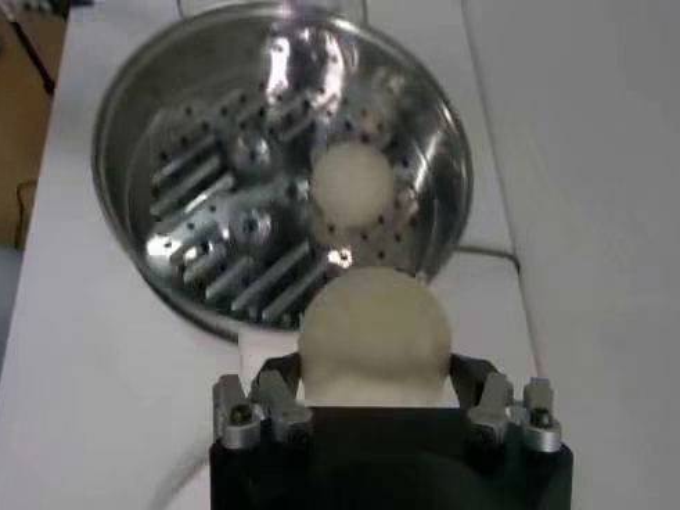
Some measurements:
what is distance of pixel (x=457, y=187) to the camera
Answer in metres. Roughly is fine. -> 0.37 metres.
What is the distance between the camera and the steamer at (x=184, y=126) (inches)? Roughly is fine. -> 17 inches.
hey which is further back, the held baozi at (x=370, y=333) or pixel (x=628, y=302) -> Pixel (x=628, y=302).
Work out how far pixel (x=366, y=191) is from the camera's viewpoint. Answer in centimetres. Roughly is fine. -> 39 centimetres.
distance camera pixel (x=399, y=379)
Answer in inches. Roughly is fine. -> 9 inches.
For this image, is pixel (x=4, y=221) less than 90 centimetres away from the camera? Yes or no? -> No.
